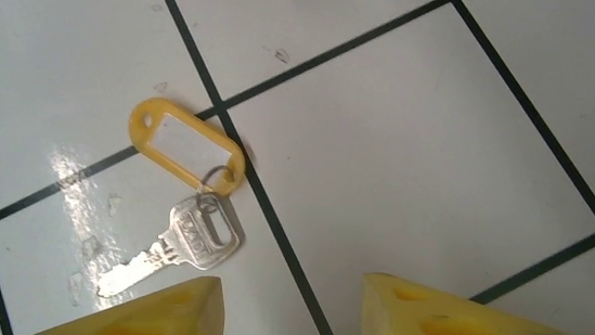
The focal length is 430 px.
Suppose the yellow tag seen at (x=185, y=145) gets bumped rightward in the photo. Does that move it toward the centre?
yes

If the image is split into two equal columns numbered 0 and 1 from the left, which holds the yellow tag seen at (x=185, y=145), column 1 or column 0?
column 0

